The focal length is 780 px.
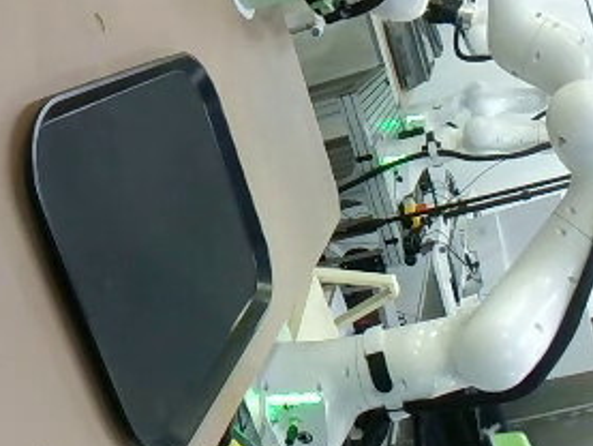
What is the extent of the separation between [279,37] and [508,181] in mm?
1698

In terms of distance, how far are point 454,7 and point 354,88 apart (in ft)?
1.431

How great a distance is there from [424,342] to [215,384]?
0.491 m

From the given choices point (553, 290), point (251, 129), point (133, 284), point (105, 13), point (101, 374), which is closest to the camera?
point (101, 374)

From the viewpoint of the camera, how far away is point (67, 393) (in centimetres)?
45.0

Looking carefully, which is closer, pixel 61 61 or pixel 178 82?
pixel 61 61

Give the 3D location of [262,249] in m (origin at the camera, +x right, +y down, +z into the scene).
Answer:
(-0.035, 0.027, 0.789)

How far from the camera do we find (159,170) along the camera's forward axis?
628 millimetres

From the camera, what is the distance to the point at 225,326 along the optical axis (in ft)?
2.237

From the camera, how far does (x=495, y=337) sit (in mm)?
974

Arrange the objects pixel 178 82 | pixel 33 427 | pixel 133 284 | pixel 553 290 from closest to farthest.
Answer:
pixel 33 427 < pixel 133 284 < pixel 178 82 < pixel 553 290

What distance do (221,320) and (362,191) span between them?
1.896 m

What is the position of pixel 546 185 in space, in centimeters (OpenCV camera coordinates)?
(83.1, -12.0, 248.3)

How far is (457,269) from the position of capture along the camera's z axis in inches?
105.48

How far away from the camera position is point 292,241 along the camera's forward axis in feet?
3.032

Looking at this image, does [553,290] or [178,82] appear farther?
[553,290]

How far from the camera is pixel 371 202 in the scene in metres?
2.553

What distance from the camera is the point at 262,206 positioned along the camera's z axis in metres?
0.854

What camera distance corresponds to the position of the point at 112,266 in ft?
1.733

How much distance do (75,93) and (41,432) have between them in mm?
223

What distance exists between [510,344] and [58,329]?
66.8 cm

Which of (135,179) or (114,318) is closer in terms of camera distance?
(114,318)

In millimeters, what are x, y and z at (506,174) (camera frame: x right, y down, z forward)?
(717, -161, 2586)
